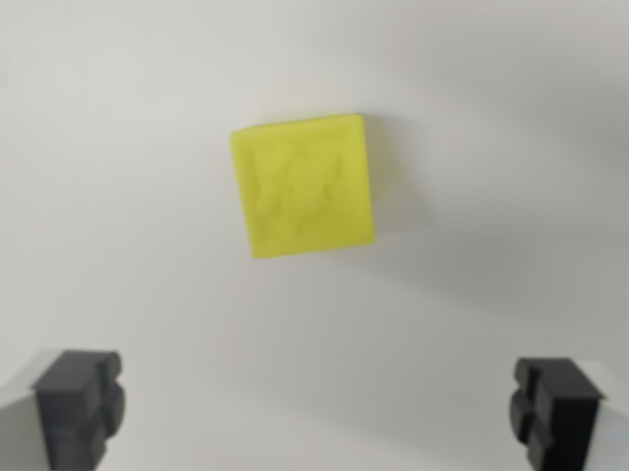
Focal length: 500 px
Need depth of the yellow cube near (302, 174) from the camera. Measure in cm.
20.7 cm
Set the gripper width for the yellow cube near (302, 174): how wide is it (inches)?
2.1 in
